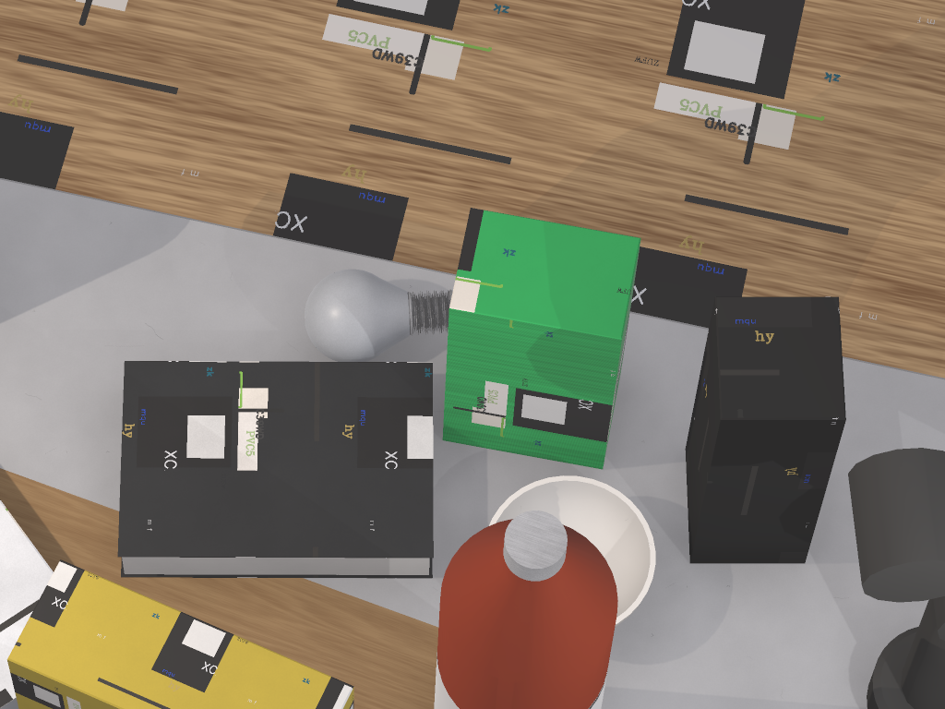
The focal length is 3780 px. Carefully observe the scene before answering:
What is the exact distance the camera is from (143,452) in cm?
211.3

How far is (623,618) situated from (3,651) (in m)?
0.339

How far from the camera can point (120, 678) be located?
1.877 m

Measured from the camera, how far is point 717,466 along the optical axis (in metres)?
2.002

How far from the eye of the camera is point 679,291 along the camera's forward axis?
2938 millimetres

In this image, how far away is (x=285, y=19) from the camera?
3.031 meters

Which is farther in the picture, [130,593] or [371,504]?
[371,504]

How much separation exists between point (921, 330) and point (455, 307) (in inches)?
39.29

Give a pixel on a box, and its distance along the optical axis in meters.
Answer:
[537, 337], 2.010 meters

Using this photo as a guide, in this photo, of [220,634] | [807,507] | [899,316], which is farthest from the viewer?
[899,316]

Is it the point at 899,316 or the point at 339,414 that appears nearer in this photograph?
the point at 339,414

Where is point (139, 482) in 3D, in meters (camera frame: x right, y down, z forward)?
(-0.185, 0.071, 2.105)

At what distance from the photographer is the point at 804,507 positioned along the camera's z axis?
6.739 feet

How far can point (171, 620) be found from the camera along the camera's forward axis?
189.0 centimetres

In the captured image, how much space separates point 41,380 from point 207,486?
5.10 inches

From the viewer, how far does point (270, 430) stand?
2121 mm

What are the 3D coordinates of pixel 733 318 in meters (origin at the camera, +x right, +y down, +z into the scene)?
(0.136, -0.019, 1.971)

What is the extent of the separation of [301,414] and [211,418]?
0.165ft
